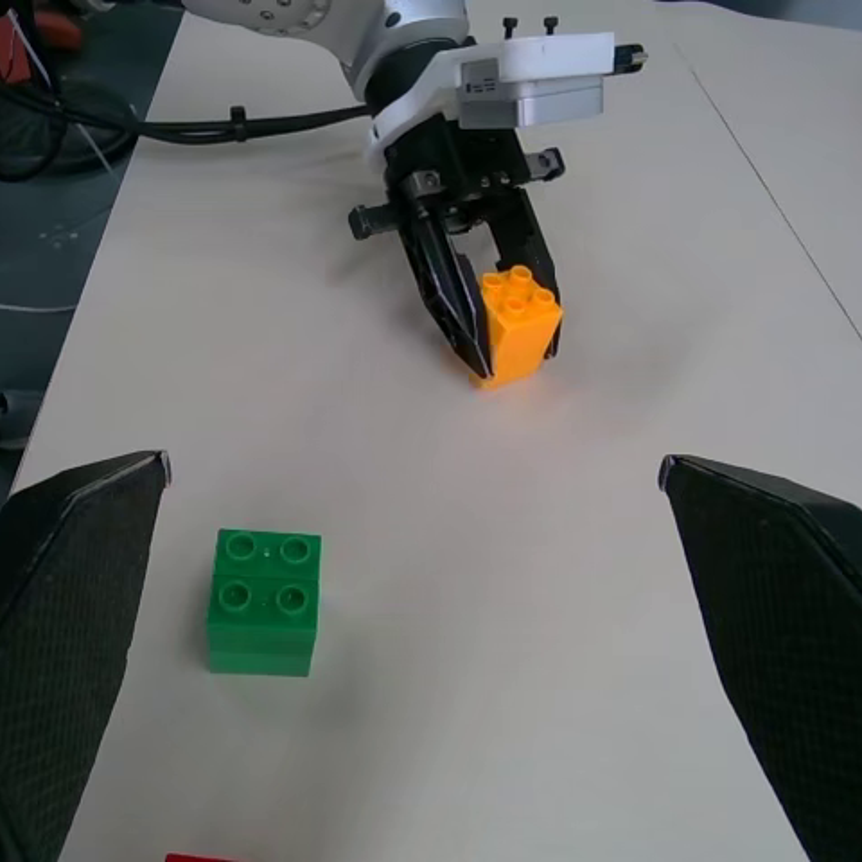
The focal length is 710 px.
From the viewpoint of someone standing in front of the camera but facing away from the lens, on which side, right or left, does the small orange-yellow studded plastic brick at (523,313) sit relative to the green cube at (264,582)?
Answer: right
If the image is cropped to the columns between its left edge and the small orange-yellow studded plastic brick at (523,313)'s center, is the green cube at (264,582)'s center inside the crop?
Answer: yes
If you swept your eyes down from the top edge of the picture, which of the small orange-yellow studded plastic brick at (523,313) or the green cube at (264,582) would you come to first?
Answer: the small orange-yellow studded plastic brick
